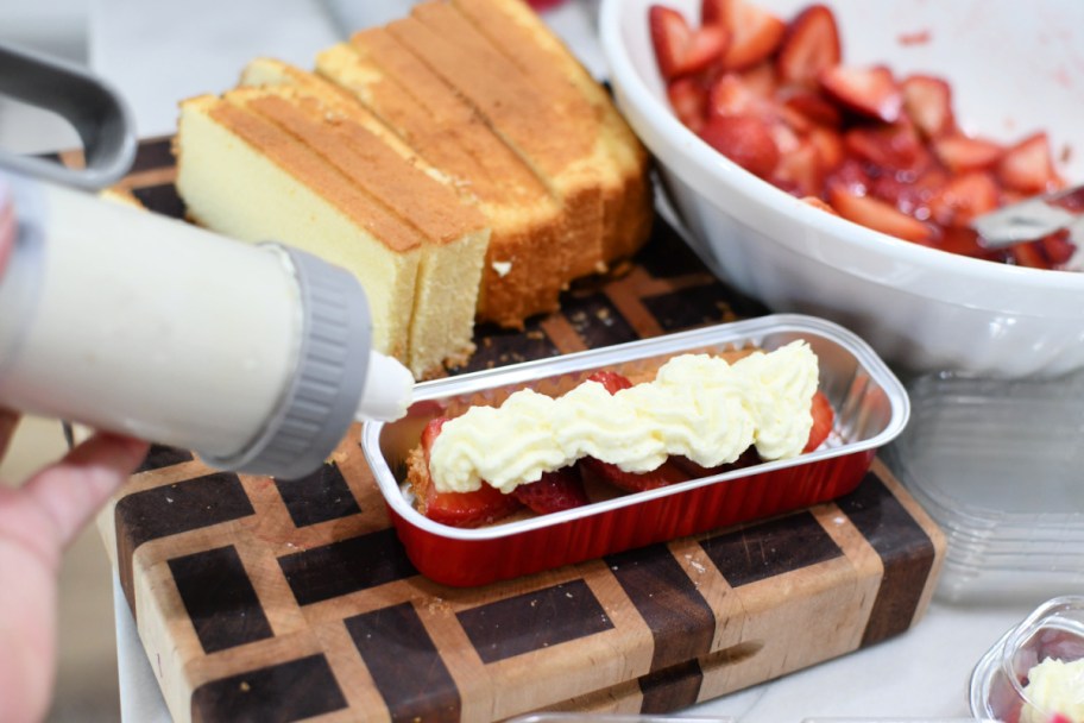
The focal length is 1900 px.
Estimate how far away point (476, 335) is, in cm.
71.5
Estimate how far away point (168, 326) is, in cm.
49.8
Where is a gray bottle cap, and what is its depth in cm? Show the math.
Pixel: (315, 377)
Edges: (282, 477), (348, 272)
Apparent size = √((348 − 282)² + (477 − 272)²) = 215 px
Real size ≈ 5.9 cm
Depth = focal length × real size / apparent size = 1900 × 5.9 / 215 = 52.1 cm
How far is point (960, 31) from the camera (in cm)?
82.2
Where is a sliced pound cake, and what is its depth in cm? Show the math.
Pixel: (340, 214)
Edges: (186, 102), (473, 309)
Apparent size = √((473 − 186)² + (309 − 102)²) = 354 px
Real size ≈ 12.8 cm
Depth = focal length × real size / apparent size = 1900 × 12.8 / 354 = 68.7 cm
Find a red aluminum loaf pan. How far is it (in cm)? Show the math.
Pixel: (651, 509)
Edges: (390, 509), (903, 400)
Apparent size = √((903 − 390)² + (509 − 400)²) = 524 px
Real size ≈ 17.3 cm
Depth = focal length × real size / apparent size = 1900 × 17.3 / 524 = 62.7 cm
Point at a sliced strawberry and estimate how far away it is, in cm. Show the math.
Pixel: (878, 215)
Edges: (829, 195), (931, 237)
Apparent size = √((931 − 829)² + (237 − 195)²) = 110 px
Real size ≈ 4.1 cm
Depth = focal length × real size / apparent size = 1900 × 4.1 / 110 = 70.8 cm
